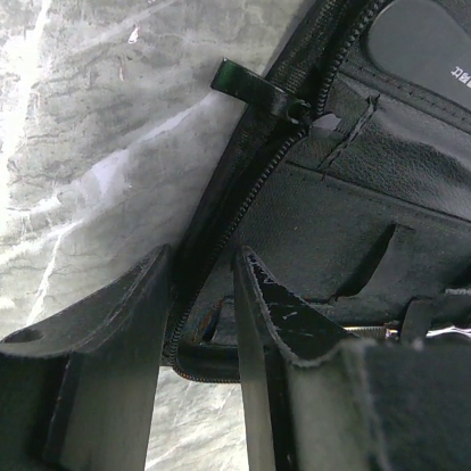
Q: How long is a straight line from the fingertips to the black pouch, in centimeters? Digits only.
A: 7.6
